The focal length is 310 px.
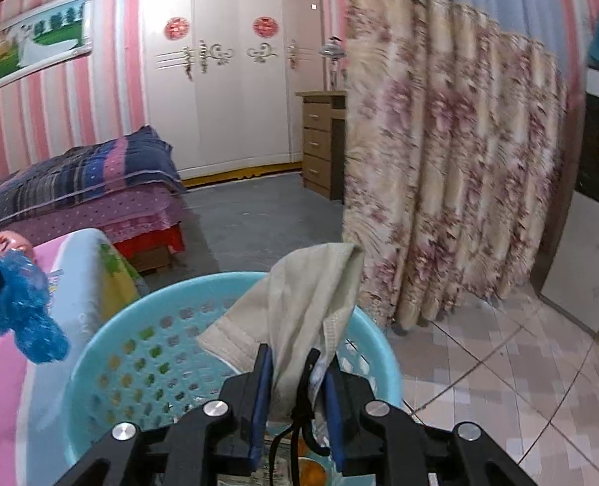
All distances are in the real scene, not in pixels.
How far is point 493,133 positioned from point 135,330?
0.866 meters

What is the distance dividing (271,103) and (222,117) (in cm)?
44.7

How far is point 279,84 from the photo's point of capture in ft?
7.962

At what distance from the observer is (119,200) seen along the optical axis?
38.81 inches

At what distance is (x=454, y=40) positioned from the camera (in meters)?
0.514

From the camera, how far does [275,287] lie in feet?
0.430

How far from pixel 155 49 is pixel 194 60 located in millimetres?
338

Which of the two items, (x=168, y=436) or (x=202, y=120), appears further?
(x=202, y=120)

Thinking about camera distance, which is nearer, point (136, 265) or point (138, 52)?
point (136, 265)

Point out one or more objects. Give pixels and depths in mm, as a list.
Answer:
- beige face mask [293,303]: 120 mm

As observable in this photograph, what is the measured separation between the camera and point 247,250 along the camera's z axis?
4.702 feet

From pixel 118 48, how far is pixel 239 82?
133.9cm

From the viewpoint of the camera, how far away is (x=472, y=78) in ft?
1.842

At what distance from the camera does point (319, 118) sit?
6.281ft

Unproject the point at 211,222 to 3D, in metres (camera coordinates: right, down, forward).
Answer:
(-0.516, -0.127, 1.756)

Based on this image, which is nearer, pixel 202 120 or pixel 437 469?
pixel 437 469

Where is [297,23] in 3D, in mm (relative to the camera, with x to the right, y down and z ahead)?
(-8, -2011, 2248)

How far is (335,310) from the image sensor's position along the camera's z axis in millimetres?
113
